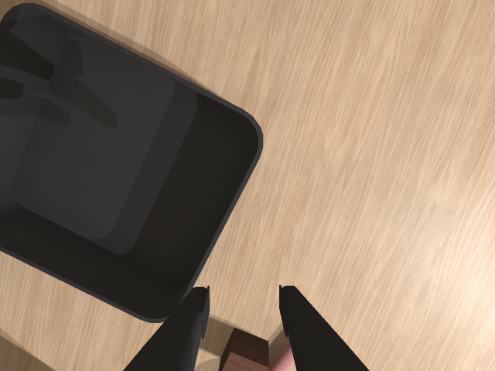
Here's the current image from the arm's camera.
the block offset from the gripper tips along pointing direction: 143 millimetres.
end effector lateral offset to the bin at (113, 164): Left: 125 millimetres.
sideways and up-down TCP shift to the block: Right: 1 millimetre / down: 127 millimetres.
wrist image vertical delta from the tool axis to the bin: Up: 48 millimetres.
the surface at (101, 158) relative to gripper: Left: 135 millimetres / up: 53 millimetres / forward: 175 millimetres.
